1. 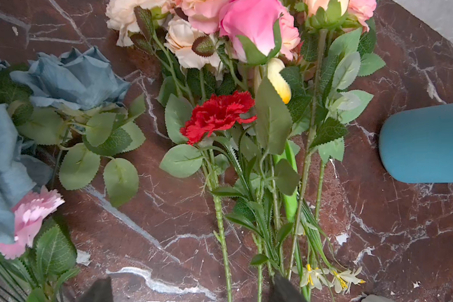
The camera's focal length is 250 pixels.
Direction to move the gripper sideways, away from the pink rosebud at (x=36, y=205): right.
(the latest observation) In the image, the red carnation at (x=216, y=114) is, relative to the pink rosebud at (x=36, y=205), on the right.
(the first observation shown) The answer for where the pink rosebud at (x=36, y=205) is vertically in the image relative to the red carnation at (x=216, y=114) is down.
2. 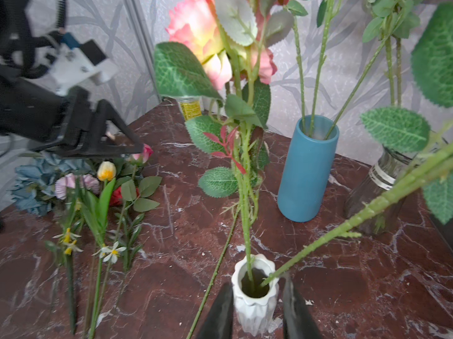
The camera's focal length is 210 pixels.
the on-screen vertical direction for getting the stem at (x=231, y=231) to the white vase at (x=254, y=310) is down
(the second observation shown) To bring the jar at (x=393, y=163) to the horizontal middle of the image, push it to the left.
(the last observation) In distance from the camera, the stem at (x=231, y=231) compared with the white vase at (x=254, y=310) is farther.
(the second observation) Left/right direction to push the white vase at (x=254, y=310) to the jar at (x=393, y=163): right.
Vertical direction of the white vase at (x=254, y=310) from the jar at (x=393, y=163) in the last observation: down
